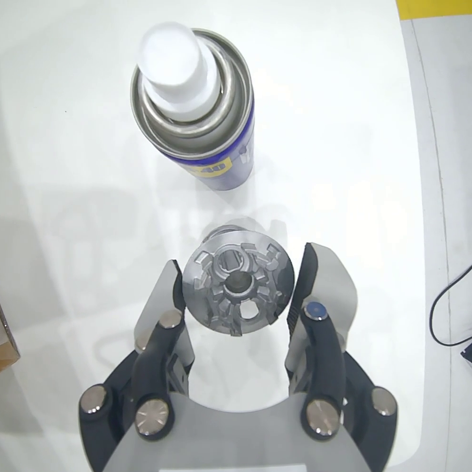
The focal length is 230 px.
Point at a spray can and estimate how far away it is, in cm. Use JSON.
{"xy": [193, 101], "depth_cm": 6.6}
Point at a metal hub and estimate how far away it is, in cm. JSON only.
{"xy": [236, 294], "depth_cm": 10.0}
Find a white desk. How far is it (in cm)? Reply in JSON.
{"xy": [331, 142], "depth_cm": 16.6}
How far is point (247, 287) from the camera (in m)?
0.100
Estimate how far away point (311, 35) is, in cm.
15.2
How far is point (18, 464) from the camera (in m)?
0.242
